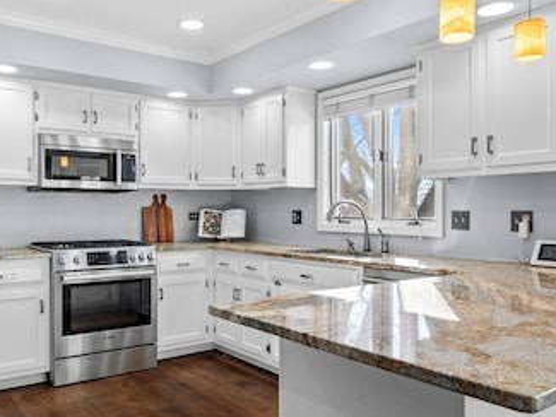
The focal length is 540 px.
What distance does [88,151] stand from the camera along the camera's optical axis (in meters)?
4.01

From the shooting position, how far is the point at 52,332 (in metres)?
3.58

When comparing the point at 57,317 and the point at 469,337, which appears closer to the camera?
the point at 469,337

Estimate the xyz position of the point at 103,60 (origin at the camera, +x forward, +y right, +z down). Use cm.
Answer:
(384, -129, -108)

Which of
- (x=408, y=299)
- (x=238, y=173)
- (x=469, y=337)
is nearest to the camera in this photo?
(x=469, y=337)

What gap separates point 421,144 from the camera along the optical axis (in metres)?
3.22

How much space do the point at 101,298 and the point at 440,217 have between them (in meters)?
2.40

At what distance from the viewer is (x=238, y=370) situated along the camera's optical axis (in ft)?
13.2

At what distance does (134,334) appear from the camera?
3.91 meters

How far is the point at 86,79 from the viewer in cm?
388

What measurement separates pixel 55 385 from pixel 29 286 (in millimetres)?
703

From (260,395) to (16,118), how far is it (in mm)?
2580

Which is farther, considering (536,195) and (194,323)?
(194,323)

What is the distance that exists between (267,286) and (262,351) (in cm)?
49

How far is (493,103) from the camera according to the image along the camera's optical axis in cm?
287

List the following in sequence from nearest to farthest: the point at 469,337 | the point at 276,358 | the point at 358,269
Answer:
the point at 469,337
the point at 358,269
the point at 276,358

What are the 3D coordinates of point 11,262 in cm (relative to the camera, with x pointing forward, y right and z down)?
(346, -180, 36)

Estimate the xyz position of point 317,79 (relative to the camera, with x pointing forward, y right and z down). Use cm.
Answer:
(404, 28, -96)

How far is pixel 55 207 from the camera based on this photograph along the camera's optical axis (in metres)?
4.26

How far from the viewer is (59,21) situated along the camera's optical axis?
356 centimetres

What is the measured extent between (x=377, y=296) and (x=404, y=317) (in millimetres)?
328

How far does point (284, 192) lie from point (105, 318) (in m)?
1.88

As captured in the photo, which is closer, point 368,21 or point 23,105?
point 368,21
